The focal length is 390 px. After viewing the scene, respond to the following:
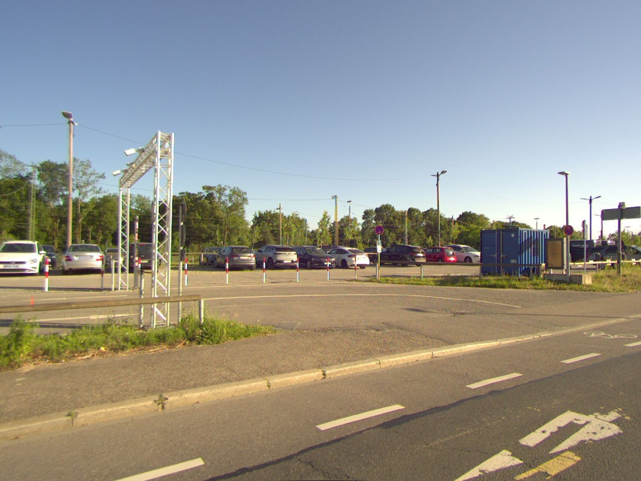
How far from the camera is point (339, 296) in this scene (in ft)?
39.4

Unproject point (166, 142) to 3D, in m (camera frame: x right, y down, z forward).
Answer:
(-2.92, -1.77, 7.52)

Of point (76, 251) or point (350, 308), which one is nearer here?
point (350, 308)

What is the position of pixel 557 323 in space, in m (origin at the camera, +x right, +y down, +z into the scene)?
(5.43, 1.83, 8.92)

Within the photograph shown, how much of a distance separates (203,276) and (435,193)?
1068 inches

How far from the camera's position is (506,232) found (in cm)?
1888

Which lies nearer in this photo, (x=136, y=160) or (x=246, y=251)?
(x=136, y=160)

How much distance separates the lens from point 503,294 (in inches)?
520

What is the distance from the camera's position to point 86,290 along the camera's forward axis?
12229mm

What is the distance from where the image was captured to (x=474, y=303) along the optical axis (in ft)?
37.3

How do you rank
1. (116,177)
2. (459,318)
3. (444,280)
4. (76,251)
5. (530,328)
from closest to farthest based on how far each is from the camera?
(530,328) < (459,318) < (116,177) < (444,280) < (76,251)

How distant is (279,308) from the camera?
969 centimetres

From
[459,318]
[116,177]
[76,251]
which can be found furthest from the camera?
[76,251]

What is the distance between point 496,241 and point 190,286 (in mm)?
14375

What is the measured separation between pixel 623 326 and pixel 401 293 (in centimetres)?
591

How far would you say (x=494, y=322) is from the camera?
863cm

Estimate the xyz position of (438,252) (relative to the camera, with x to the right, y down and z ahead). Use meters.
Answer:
(9.79, 0.93, 32.48)

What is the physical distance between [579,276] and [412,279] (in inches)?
262

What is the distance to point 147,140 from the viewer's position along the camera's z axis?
8074mm

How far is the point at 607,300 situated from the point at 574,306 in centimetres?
224

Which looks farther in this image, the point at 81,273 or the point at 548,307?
the point at 81,273

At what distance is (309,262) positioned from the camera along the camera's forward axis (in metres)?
25.3

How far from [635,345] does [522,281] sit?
33.9ft
